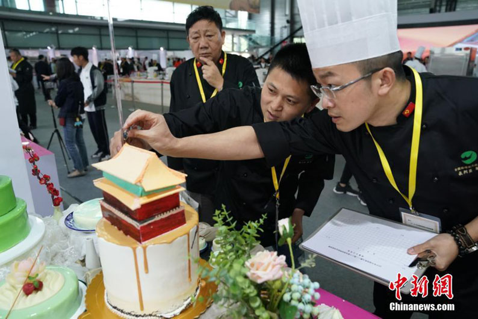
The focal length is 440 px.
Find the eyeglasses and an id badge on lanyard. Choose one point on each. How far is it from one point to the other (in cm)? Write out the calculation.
Eyeglasses: at (333, 90), depth: about 102.3 cm
Id badge on lanyard: at (411, 212), depth: about 112.3 cm
Difference in the image plane: about 37.2 cm
Depth difference = 112.3 - 102.3 = 10.0 cm
Total distance = sqrt(difference in the image plane^2 + depth difference^2) = sqrt(37.2^2 + 10.0^2) = 38.5 cm
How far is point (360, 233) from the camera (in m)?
1.10
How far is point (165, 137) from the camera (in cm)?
117.6
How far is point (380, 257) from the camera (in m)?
1.01
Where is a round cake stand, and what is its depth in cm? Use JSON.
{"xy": [105, 313], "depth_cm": 91.3}
